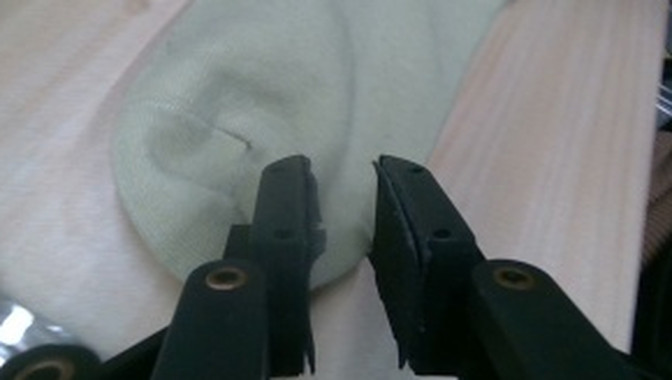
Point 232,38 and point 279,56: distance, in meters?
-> 0.012 meters
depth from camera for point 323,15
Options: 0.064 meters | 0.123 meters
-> 0.123 meters
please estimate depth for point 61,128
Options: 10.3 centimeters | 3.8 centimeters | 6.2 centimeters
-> 10.3 centimeters
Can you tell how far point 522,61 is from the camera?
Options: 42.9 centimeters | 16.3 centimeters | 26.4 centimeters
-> 16.3 centimeters
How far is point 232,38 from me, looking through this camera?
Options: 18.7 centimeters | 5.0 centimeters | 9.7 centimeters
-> 9.7 centimeters
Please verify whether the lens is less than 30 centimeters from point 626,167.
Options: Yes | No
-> Yes
